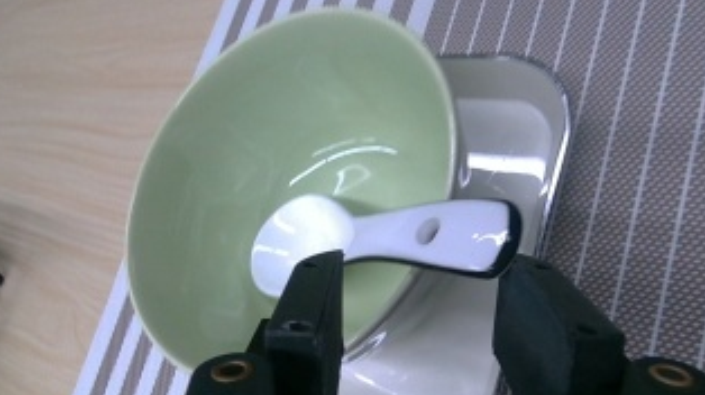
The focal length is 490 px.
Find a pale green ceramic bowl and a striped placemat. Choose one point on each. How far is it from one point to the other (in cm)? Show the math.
Pale green ceramic bowl: at (315, 113), depth ≈ 18.8 cm
Striped placemat: at (699, 236), depth ≈ 15.3 cm
Offset across the image ≈ 13.4 cm
Depth offset = 18.8 − 15.3 = 3.5 cm
Total distance = √(offset across the image² + depth offset²) = √(13.4² + 3.5²) = 13.8 cm
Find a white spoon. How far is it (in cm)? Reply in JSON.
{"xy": [450, 236], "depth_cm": 10.7}
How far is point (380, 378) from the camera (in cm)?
18.5
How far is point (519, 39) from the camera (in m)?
0.203
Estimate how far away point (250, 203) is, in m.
0.198
